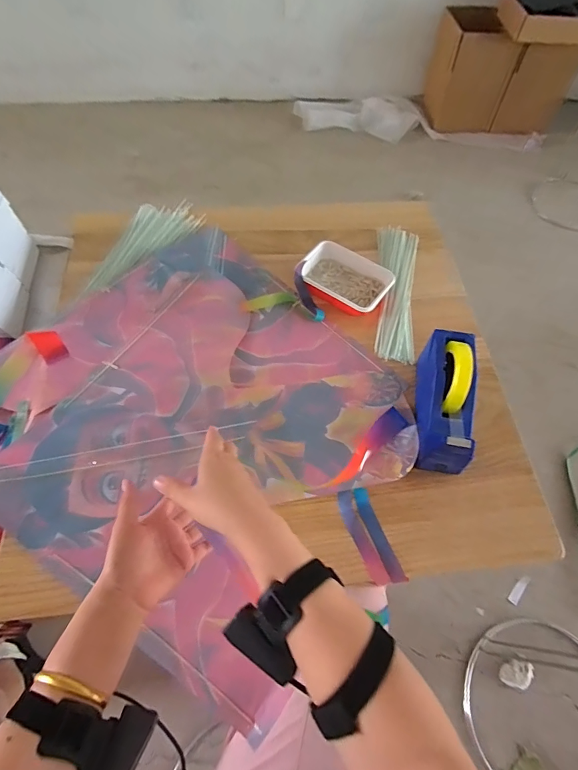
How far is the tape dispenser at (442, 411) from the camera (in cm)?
58.7
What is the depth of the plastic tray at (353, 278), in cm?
75.0
